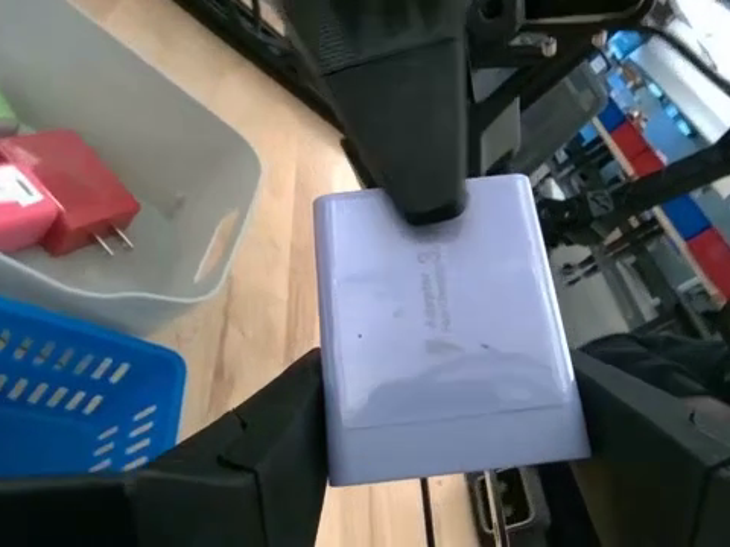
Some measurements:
Input: Which one is more in the foreground, the grey bin at column 195, row 242 or the pale blue charger block at column 447, row 328?
Output: That's the pale blue charger block.
Input: What distance is pixel column 32, row 233 from the camera at?
Output: Depth: 24 cm.
Input: Which of these is closer to the viewer: pixel column 332, row 55 or pixel column 516, row 303?
Output: Pixel column 516, row 303, I think.
Input: So which is further, pixel column 359, row 294 or pixel column 67, row 79?
Output: Pixel column 67, row 79, it's more distant.
Input: How far from the camera would you say pixel column 498, row 374 is?
Output: That's 9 cm.
Input: How far is the grey bin at column 195, row 242 away from the pale blue charger block at column 447, row 328?
Output: Around 25 cm, point to point.
Input: Need depth of pixel column 504, row 423 from the camera.
Output: 8 cm from the camera.
